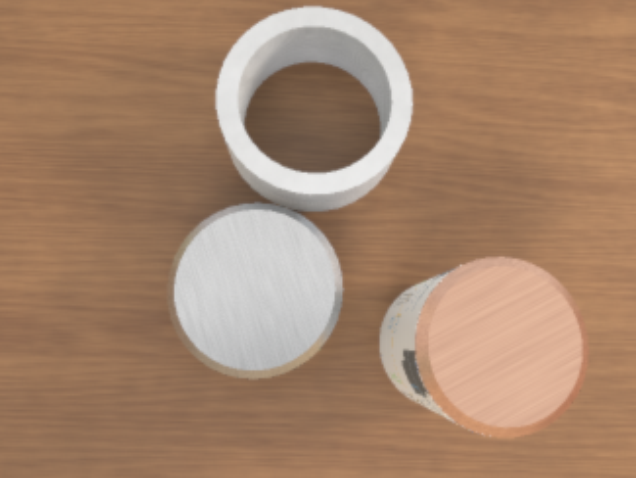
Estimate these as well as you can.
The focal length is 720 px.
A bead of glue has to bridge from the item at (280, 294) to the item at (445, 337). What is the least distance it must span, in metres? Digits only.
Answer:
0.024
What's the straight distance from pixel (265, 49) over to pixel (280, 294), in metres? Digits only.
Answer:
0.124
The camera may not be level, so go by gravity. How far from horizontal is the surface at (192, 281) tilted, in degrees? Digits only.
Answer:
0
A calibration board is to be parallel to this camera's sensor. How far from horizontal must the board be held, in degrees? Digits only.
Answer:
8
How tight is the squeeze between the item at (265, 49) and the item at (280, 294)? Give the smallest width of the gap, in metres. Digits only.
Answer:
0.005
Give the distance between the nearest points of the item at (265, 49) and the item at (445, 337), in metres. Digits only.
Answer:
0.056
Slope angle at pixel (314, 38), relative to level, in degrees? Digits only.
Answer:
90
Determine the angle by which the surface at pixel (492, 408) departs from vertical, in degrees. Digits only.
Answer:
90
